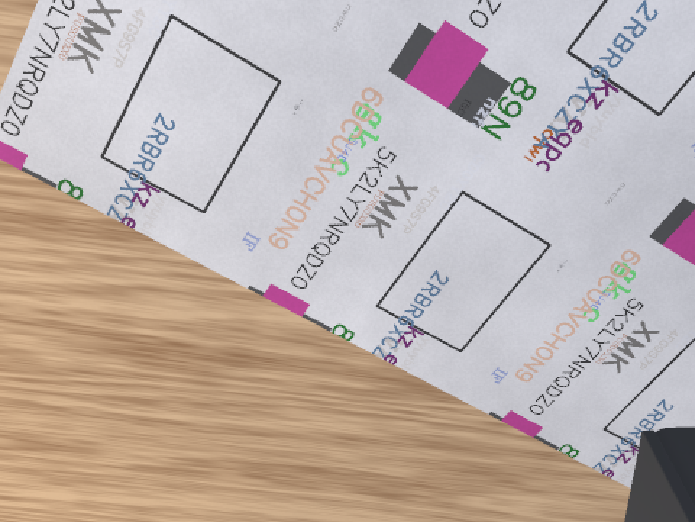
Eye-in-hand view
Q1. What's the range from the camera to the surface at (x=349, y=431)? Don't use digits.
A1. Twenty-six centimetres.

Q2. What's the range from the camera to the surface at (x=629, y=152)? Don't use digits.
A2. Twenty-one centimetres.

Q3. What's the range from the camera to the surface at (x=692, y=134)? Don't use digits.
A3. Twenty-one centimetres.

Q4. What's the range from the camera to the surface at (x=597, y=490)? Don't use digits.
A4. Twenty-seven centimetres.

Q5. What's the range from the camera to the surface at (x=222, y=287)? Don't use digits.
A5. Twenty-three centimetres.

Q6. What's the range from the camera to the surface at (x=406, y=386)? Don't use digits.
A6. Twenty-five centimetres.

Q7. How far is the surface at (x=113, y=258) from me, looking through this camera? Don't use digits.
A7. Twenty-three centimetres.

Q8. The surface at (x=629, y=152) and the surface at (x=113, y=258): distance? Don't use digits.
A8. Fifteen centimetres.

